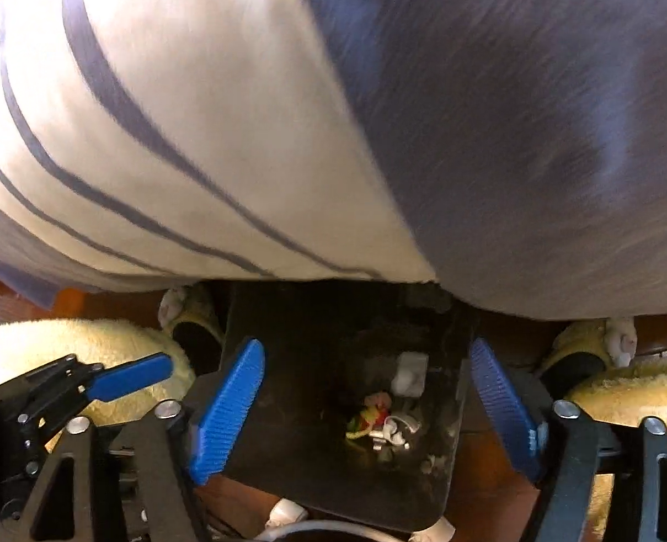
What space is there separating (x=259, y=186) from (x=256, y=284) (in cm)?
20.8

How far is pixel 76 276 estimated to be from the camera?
214 millimetres

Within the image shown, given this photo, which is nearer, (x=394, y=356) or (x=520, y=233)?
(x=520, y=233)

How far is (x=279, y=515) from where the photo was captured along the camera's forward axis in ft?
1.265

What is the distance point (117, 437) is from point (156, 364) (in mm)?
126

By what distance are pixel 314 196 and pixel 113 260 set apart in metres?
0.149

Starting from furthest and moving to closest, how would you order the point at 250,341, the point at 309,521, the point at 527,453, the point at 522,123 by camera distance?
1. the point at 309,521
2. the point at 250,341
3. the point at 527,453
4. the point at 522,123

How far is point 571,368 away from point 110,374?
42.2 cm

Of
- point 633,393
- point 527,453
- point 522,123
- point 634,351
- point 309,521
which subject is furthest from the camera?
point 309,521

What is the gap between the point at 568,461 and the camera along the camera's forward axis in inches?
1.98

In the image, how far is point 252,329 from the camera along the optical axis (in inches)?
11.35

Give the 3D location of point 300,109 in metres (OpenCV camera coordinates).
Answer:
(-0.006, -0.026, 0.051)

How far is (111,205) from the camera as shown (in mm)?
98

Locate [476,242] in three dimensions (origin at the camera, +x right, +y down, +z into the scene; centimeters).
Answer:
(4.0, -0.8, 8.9)

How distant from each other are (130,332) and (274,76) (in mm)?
419

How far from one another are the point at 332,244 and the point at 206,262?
84 mm

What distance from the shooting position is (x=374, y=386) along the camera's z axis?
0.419m

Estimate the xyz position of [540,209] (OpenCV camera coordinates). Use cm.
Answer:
(4.4, -1.3, 6.2)

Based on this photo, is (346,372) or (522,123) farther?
(346,372)

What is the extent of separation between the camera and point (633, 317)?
0.948 feet

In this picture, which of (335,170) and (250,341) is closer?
(335,170)

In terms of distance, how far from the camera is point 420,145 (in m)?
0.053

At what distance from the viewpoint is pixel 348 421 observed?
1.351 ft
